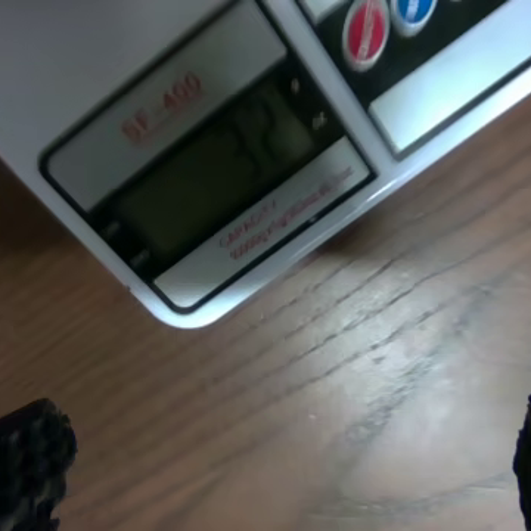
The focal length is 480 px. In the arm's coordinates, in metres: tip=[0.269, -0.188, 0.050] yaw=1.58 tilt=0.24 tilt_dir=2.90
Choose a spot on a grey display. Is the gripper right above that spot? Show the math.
Grey display: pixel (217, 155)
Going straight down, the gripper lands at: (285, 327)
Gap right in the image: about -0.019 m
Gap up in the image: about 0.054 m
Image right, in the arm's axes = (cos(yaw), sin(yaw)) = (cos(1.58), sin(1.58)) = (-0.009, 1.000)
Image up, in the arm's axes = (-sin(yaw), cos(yaw)) = (-1.000, -0.009)
Move = gap right * image right + gap up * image up = -0.019 * (-0.009, 1.000) + 0.054 * (-1.000, -0.009) = (-0.054, -0.019) m
New position = tip + move = (0.269, -0.188) + (-0.054, -0.019) = (0.215, -0.207) m
Distance to move = sqrt((-0.054)^2 + (-0.019)^2) = 0.057 m
Lined up (within 0.02 m)? 0.057 >= 0.02, so no
